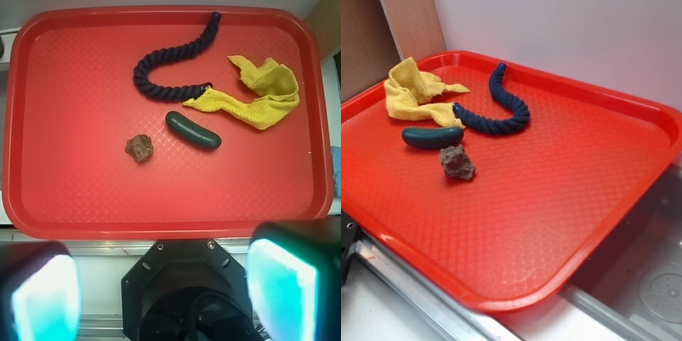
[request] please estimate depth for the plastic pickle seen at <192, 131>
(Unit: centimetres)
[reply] 27.5cm
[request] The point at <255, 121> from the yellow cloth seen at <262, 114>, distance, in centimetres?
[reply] 1.2cm
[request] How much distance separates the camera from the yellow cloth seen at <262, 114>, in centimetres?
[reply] 27.1cm
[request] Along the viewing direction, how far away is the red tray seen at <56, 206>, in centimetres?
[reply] 28.4cm
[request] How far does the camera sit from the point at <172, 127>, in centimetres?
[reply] 27.7cm
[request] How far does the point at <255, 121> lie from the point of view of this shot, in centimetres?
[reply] 27.1cm
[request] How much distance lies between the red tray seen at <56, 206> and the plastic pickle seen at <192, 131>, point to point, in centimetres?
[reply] 19.0cm
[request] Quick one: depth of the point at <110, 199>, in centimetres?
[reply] 28.6cm
